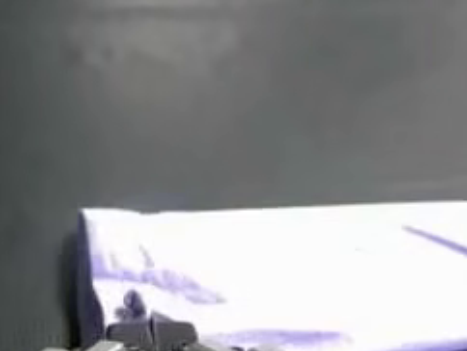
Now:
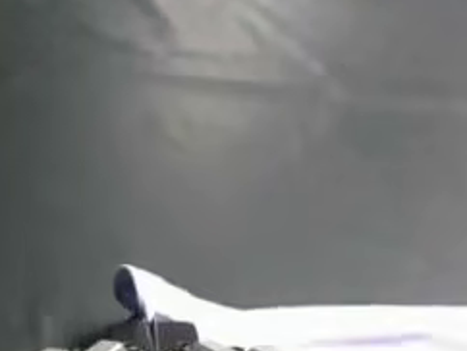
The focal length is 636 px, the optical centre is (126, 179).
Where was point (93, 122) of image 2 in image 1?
[23, 61]
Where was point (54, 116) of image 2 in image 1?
out of view
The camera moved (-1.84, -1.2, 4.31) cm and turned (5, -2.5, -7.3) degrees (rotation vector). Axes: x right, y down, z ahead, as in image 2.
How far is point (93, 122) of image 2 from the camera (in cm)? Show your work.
Match in image 1: (23, 61)
Lens distortion: small
Corrected for the turn = (23, 61) rotated by (-5, 2.5, 7.3) degrees = (64, 108)
Disparity in x = 64 − 93 = -29 px
Pixels from centre = 64 − 126 = -62 px
Depth = (focal length × move right − pixels from centre × move ahead) / disparity = (636 × (-1.84) − (-62) × 4.31) / (-29) = (-1170.24 − (-267.22)) / (-29) = -903.02 / (-29) = 31.1 cm
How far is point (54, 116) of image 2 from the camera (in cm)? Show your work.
Match in image 1: out of view, so can't triangulate
Estimated depth ≈ 31.8 cm
